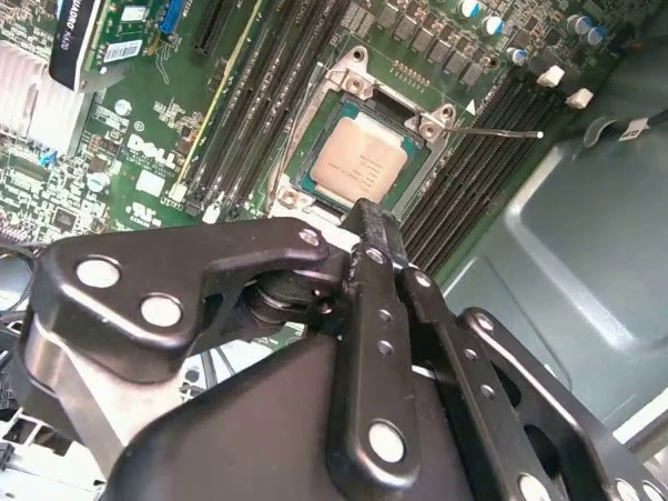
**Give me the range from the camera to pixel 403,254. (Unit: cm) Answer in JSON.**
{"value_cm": 14.5}

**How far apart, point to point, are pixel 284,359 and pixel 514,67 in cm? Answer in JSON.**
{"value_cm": 21.4}

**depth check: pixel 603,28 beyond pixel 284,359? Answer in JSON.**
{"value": true}

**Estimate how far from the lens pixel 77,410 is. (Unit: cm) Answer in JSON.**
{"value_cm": 6.3}

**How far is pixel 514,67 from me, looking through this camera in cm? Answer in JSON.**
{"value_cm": 22.6}

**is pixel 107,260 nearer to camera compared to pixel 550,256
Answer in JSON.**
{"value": true}

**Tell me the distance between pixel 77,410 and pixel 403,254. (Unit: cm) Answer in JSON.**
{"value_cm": 10.4}

